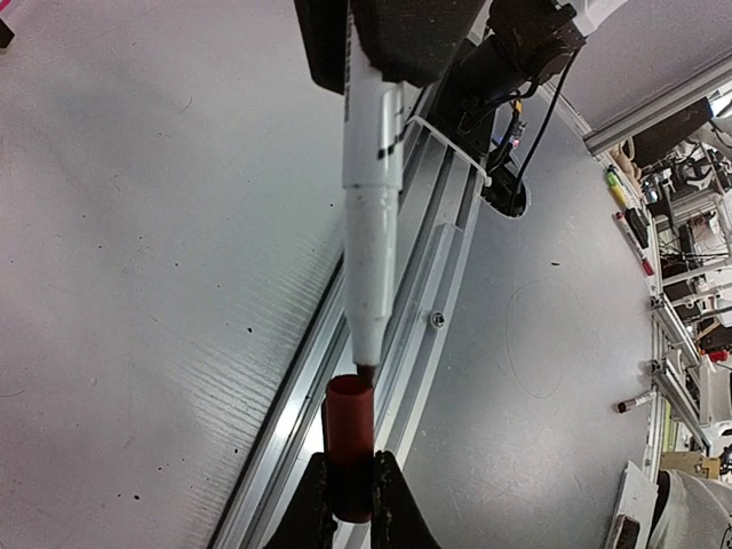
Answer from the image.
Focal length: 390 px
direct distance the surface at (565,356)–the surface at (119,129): 42 centimetres
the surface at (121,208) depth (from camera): 20 centimetres
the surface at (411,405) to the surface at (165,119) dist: 25 centimetres
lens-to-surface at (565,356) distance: 34 centimetres
